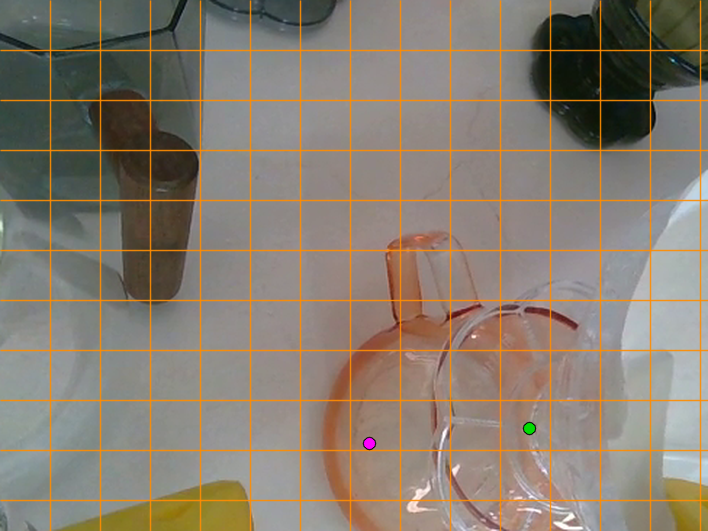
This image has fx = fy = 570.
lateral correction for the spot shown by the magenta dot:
Left by 30 mm.
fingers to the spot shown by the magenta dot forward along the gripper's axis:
124 mm.
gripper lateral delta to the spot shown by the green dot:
Right by 25 mm.
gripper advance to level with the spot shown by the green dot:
62 mm.
